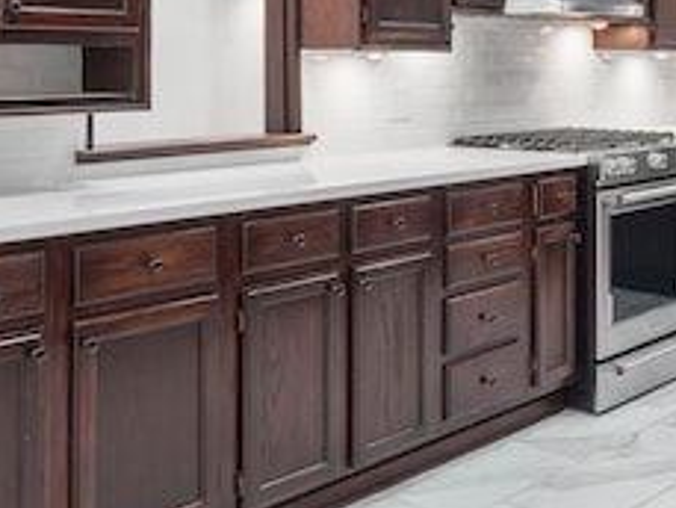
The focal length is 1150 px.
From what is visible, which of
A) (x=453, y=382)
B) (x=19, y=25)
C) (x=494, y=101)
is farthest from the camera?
(x=494, y=101)

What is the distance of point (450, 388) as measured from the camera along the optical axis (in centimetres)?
375

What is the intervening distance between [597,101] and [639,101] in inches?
15.3

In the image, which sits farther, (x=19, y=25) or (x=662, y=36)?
(x=662, y=36)

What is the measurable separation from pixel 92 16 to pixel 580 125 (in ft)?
9.95

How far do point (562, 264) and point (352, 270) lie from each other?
114cm

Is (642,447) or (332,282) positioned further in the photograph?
(642,447)

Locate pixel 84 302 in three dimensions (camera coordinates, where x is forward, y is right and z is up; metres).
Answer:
(2.68, -0.58, -0.11)

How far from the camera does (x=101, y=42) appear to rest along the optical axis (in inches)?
118

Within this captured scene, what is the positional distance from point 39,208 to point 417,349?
1335mm

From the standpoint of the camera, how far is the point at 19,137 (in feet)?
10.5

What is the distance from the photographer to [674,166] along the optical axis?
181 inches

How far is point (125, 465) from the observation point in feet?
9.26

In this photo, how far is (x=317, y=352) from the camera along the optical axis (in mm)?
3291

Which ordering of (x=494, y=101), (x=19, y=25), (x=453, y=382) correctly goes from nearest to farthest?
(x=19, y=25) < (x=453, y=382) < (x=494, y=101)

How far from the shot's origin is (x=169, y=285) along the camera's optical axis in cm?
285

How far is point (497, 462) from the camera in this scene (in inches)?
150

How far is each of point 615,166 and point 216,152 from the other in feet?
5.01

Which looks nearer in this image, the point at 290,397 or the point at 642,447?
the point at 290,397

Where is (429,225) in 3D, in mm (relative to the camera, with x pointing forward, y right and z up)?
(3610, 290, 91)

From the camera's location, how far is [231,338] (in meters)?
3.03

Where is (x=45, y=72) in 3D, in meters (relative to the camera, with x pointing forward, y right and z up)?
(3.23, -0.81, 0.51)

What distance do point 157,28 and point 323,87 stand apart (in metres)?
0.80
